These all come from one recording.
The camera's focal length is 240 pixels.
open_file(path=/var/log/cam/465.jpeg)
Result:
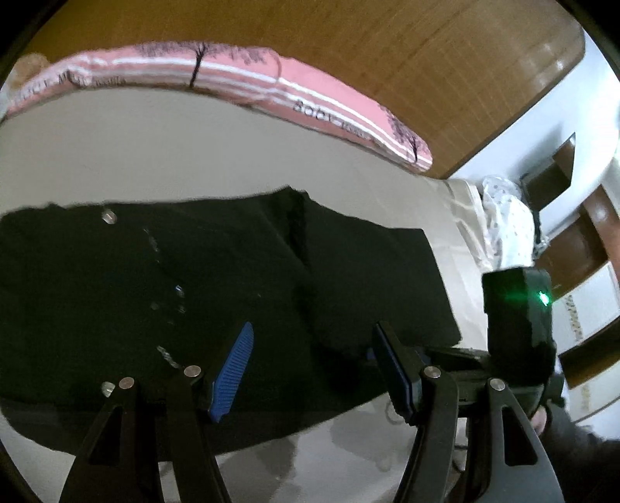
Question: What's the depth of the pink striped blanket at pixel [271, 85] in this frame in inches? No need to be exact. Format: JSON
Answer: {"estimate_in": 13}

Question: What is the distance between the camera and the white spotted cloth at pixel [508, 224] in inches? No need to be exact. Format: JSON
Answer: {"estimate_in": 35}

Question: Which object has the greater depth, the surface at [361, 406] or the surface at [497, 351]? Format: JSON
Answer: {"estimate": "surface at [361, 406]"}

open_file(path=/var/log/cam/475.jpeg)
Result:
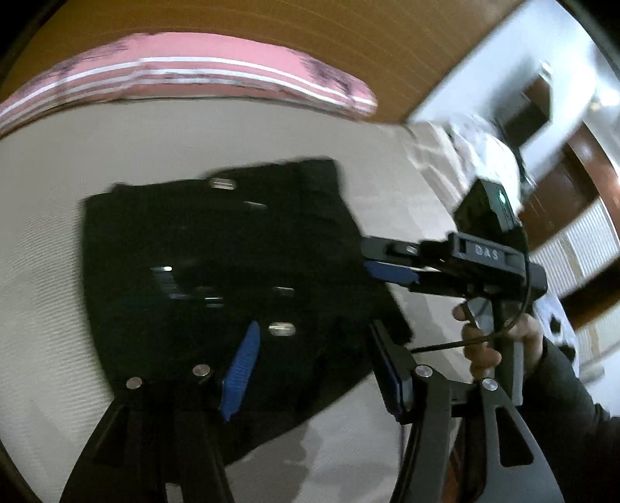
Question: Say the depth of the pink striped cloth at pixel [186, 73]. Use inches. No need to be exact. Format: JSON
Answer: {"estimate_in": 10}

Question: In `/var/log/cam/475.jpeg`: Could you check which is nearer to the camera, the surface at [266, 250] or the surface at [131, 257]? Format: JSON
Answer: {"estimate": "surface at [131, 257]"}

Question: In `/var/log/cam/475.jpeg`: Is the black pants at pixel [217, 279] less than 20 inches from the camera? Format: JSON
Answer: {"estimate": true}

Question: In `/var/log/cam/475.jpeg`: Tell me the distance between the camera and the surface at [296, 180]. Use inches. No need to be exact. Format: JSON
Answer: {"estimate_in": 11}

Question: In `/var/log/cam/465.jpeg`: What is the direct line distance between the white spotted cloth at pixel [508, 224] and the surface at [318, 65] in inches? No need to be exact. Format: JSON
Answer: {"estimate_in": 44}

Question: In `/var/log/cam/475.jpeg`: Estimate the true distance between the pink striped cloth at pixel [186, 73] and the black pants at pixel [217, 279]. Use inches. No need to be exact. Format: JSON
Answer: {"estimate_in": 13}

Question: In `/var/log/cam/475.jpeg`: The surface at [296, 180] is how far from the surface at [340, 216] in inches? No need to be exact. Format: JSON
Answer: {"estimate_in": 3}

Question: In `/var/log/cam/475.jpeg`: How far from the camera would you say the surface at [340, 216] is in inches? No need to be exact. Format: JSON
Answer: {"estimate_in": 12}

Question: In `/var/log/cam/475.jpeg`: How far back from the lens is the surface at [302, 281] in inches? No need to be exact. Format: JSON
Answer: {"estimate_in": 9}

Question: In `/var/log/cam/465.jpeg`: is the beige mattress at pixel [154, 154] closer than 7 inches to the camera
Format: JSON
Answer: {"estimate": false}

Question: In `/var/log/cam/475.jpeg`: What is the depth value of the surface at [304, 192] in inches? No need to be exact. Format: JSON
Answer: {"estimate_in": 11}

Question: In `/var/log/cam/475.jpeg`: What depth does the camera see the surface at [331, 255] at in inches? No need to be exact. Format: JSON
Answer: {"estimate_in": 10}

